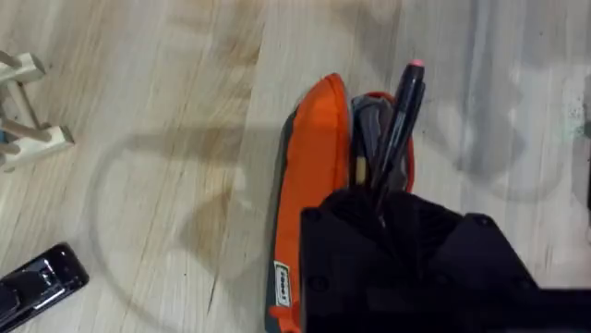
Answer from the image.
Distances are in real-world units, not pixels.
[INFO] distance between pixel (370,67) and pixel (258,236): 20.2 cm
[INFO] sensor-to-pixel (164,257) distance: 29.7 cm
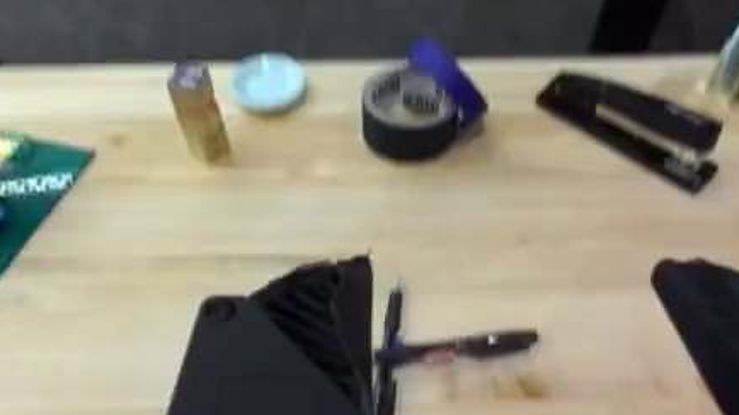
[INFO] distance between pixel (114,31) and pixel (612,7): 176.1 cm
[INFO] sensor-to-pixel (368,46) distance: 227.9 cm
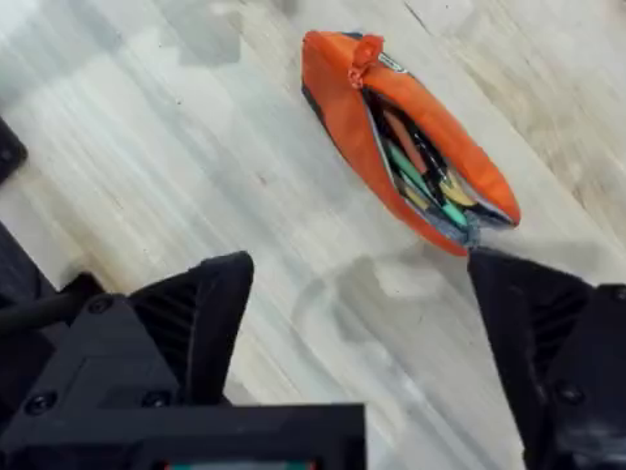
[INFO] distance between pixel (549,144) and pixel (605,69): 8.2 cm
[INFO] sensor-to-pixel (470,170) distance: 34.5 cm
